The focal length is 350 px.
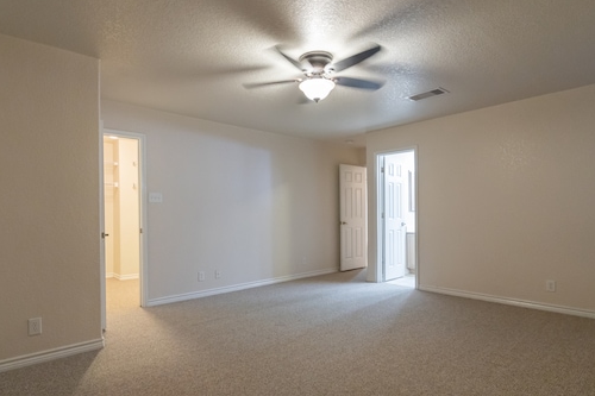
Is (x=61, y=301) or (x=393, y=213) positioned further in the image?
(x=393, y=213)

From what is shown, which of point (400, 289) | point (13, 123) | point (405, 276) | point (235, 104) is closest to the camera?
point (13, 123)

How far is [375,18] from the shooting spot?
245cm

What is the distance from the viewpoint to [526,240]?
13.9 feet

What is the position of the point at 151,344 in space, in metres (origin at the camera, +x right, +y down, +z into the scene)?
(-1.31, 1.31, 2.97)

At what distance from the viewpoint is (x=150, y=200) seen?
4.23 metres

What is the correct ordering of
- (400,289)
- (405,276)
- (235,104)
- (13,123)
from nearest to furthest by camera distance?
(13,123)
(235,104)
(400,289)
(405,276)

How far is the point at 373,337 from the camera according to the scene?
3.22m

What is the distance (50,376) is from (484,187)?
194 inches

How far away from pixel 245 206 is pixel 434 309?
2.90 metres

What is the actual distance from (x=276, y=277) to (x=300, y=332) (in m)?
2.35

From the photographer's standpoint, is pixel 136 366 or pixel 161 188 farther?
pixel 161 188

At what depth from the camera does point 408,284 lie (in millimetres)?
5510

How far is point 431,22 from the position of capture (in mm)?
2525

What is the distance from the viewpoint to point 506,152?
14.5 feet

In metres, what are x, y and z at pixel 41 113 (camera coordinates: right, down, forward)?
(-2.02, -0.66, 2.63)

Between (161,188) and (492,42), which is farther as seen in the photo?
(161,188)

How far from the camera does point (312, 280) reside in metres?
5.83

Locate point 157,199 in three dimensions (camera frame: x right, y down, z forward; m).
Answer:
(-1.79, 0.02, 4.29)

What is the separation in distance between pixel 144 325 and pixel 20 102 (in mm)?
2322

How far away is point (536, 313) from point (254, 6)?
424 centimetres

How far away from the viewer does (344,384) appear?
7.63 feet

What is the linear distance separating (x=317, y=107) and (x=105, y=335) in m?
3.43
